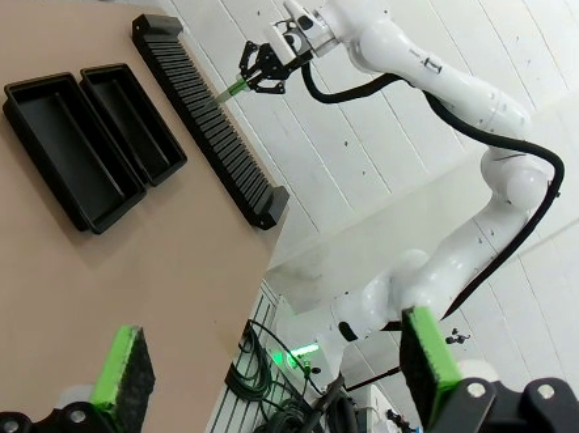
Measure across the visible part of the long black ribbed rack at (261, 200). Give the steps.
True span: about 47.3 cm
Opposite edges: (145, 14), (276, 222)
Apparent span = sqrt((276 - 145)^2 + (222 - 14)^2) = 246 px
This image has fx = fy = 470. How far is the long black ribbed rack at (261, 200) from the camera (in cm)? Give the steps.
Distance = focal length * true span / apparent span = 470 * 47.3 / 246 = 90.4 cm
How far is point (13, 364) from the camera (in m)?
0.318
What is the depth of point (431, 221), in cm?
196.7
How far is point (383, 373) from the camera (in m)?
2.220
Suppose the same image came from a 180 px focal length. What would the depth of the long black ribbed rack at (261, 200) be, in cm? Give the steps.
Distance = focal length * true span / apparent span = 180 * 47.3 / 246 = 34.6 cm
